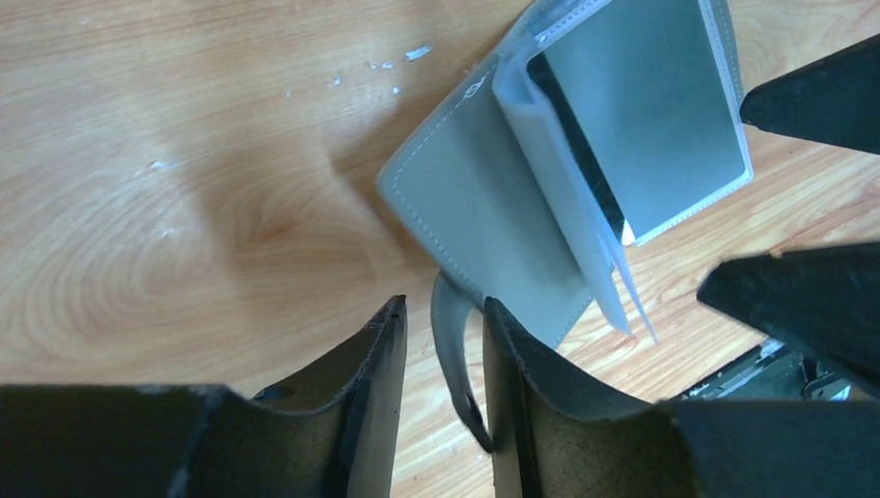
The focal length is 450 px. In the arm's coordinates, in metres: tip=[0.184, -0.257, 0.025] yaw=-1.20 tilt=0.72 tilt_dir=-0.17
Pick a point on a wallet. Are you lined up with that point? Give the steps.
Wallet: pixel (578, 145)
Where the gripper would land, going straight down: (435, 298)
Error right in the image ≈ 0.049 m
Error up in the image ≈ 0.052 m
Image right, in the arm's axes = (cos(yaw), sin(yaw)) = (cos(-1.20), sin(-1.20)) = (0.362, -0.932)
Image up, in the arm's axes = (-sin(yaw), cos(yaw)) = (0.932, 0.362)
Move = error right × image right + error up × image up = 0.049 × (0.362, -0.932) + 0.052 × (0.932, 0.362) = (0.066, -0.027) m
Target = tip + move = (0.184, -0.257) + (0.066, -0.027) = (0.250, -0.284) m
Length of the move = √(0.066² + (-0.027)²) = 0.071 m
Lined up (within 0.02 m)? 0.071 ≥ 0.02, so no
